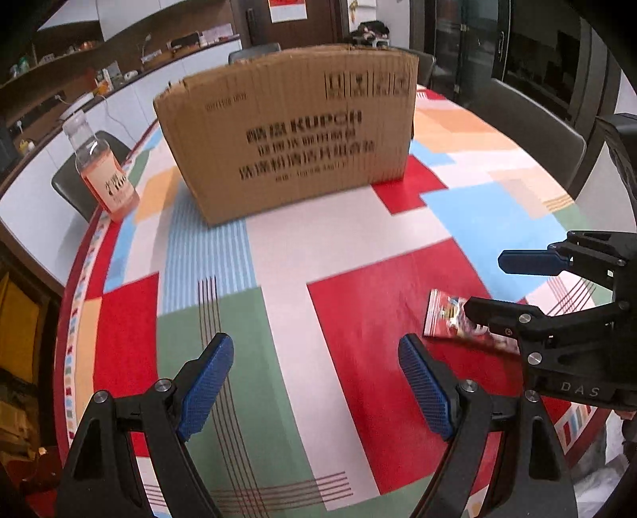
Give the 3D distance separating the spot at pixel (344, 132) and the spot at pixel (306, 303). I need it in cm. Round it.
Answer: 15 cm.
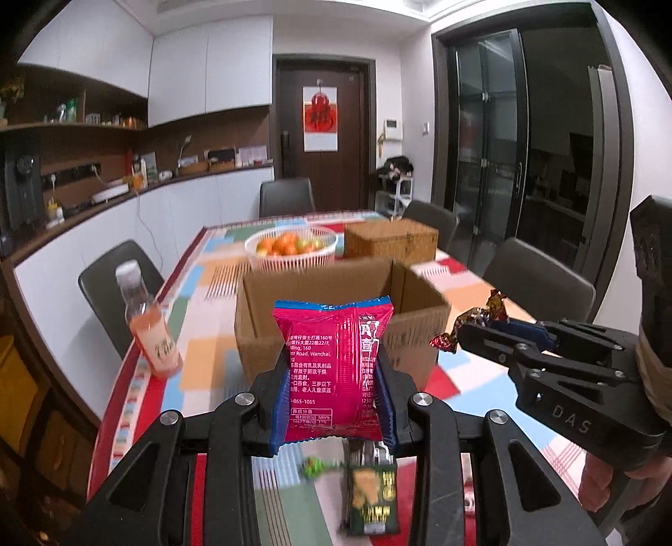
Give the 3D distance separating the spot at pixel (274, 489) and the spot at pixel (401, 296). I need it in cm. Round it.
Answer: 32 cm.
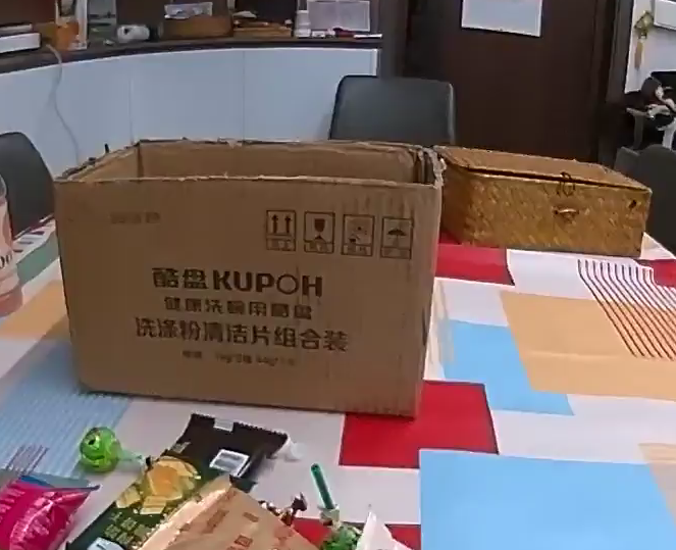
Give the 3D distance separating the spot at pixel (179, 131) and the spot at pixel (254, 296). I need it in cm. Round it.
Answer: 202 cm.
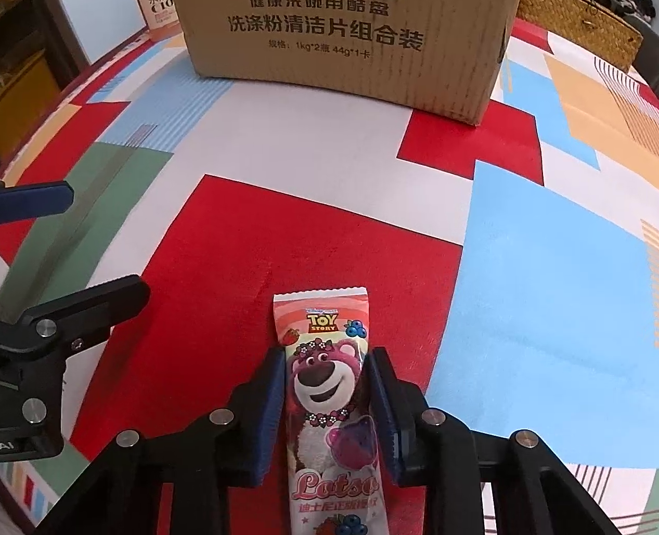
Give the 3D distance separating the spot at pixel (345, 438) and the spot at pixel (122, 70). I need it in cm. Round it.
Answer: 43 cm.
